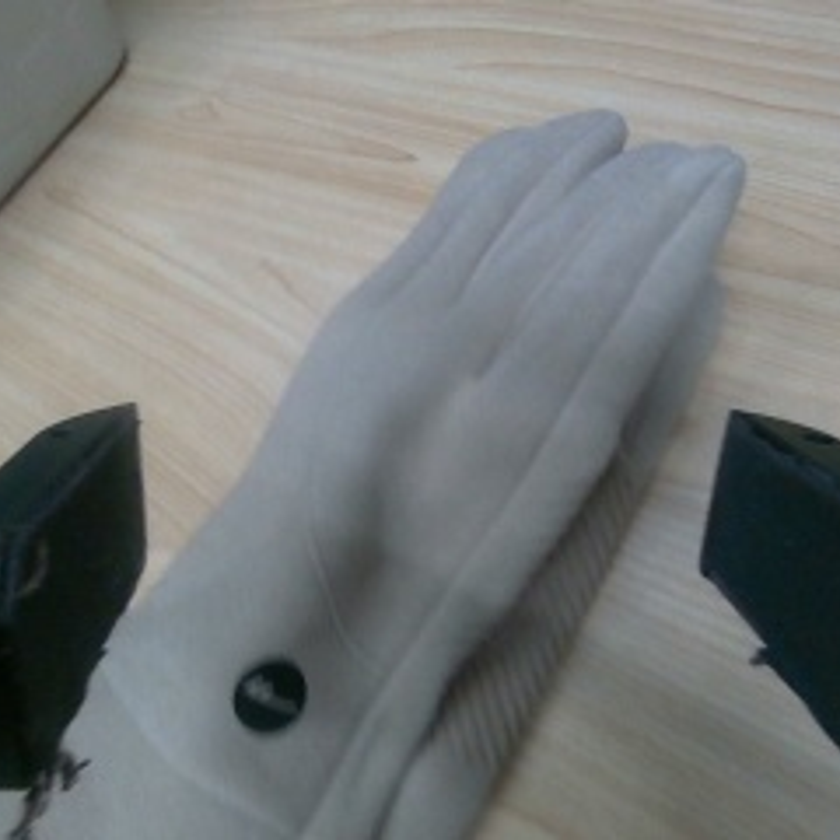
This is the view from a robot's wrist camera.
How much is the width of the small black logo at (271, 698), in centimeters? I'd estimate 1.4 cm.
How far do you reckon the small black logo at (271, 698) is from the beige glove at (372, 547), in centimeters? Roughly 3.6 cm.
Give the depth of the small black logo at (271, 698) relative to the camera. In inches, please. Its depth is about 5.9 in.
